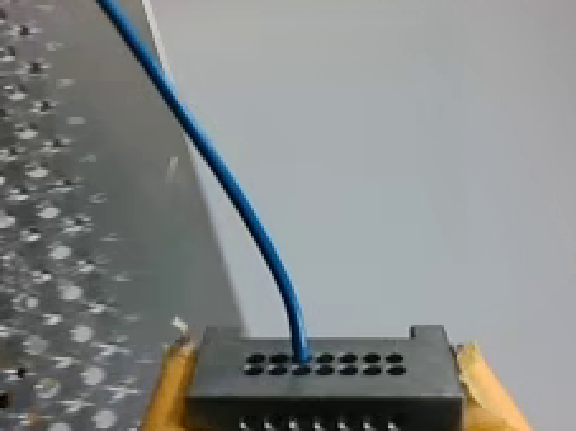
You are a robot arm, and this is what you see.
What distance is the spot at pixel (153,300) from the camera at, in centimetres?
Around 35.9 centimetres.

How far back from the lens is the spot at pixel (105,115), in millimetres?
380 millimetres.

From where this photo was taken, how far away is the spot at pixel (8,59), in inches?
Depth: 15.0 inches.

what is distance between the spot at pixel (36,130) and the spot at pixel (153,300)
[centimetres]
Roughly 9.9 centimetres in a straight line.

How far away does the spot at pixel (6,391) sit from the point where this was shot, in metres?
0.334 metres.

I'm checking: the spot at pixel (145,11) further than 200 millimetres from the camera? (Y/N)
Y

